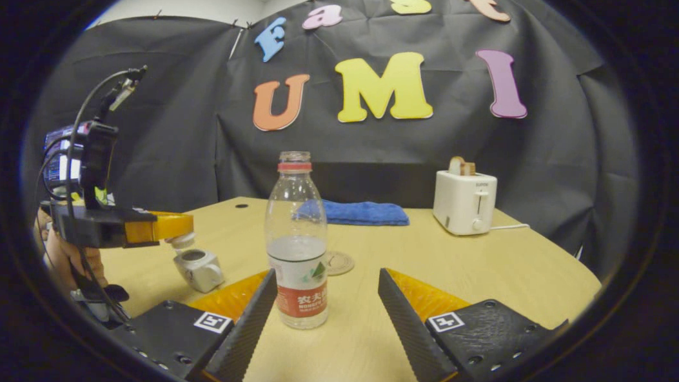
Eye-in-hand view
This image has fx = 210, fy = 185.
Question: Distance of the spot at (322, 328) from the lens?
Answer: Roughly 19.4 centimeters.

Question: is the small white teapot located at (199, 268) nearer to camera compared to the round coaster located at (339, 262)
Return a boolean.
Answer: true

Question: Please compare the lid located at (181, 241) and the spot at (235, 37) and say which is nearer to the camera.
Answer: the lid located at (181, 241)

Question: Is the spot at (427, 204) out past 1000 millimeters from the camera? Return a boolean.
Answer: false

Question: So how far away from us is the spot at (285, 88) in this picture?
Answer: It's roughly 82.0 centimeters from the lens.

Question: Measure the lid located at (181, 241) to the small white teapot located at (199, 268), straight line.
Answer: Somewhere around 5.0 centimeters.

